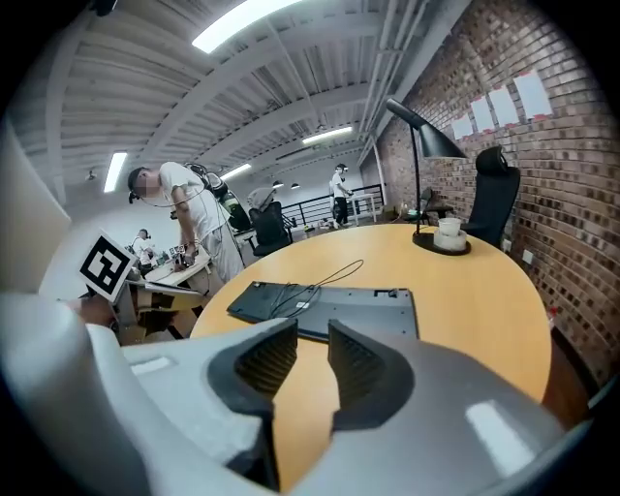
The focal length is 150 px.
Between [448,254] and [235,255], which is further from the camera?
[235,255]

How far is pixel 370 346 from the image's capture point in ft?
0.218

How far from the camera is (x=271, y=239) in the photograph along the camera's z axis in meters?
2.159

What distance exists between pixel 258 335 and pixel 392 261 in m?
0.447

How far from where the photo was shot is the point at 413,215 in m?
2.083

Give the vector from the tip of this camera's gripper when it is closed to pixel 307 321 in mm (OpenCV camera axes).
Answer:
(-1, 90, 156)

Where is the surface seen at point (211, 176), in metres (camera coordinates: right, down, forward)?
(-0.840, -0.587, 1.019)

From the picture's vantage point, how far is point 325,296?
1.009 ft

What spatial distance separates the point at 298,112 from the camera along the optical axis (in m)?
2.276

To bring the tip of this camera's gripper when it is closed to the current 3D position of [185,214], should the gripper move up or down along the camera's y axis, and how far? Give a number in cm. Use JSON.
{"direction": "up", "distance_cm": 29.6}

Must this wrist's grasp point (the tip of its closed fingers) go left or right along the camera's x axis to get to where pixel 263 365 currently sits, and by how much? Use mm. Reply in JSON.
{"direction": "left", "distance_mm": 18}

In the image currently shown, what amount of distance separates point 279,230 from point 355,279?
1917 millimetres

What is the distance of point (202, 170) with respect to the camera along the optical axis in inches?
38.33

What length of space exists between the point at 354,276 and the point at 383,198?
190.10 inches

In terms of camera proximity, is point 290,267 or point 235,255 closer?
point 290,267

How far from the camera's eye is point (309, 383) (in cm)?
16.3

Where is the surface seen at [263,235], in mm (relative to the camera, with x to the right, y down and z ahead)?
(-734, -163, 2135)

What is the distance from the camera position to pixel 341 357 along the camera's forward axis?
0.088m

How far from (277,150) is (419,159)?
4.119 meters

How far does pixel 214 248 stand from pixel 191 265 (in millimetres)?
291

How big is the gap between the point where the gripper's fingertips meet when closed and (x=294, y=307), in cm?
21.4

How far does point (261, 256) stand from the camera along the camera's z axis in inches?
74.03

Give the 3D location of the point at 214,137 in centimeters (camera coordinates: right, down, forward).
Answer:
(-217.9, -246.1, 246.0)

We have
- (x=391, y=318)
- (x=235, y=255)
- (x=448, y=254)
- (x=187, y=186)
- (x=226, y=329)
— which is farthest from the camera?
(x=235, y=255)

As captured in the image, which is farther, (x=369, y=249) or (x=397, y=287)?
(x=369, y=249)

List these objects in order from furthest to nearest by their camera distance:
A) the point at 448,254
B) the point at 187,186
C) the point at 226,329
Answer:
the point at 187,186, the point at 448,254, the point at 226,329

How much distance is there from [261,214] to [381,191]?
158.16 inches
